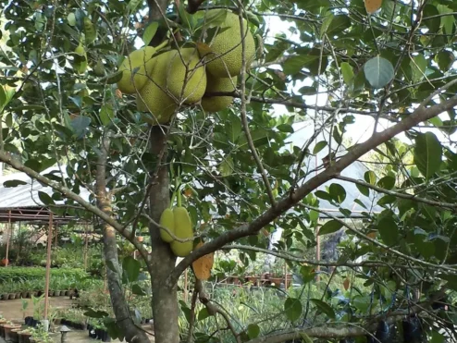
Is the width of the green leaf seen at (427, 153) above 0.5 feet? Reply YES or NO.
NO
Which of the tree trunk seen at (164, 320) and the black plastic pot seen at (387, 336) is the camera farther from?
the black plastic pot
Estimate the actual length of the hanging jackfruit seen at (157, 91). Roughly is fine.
1 foot
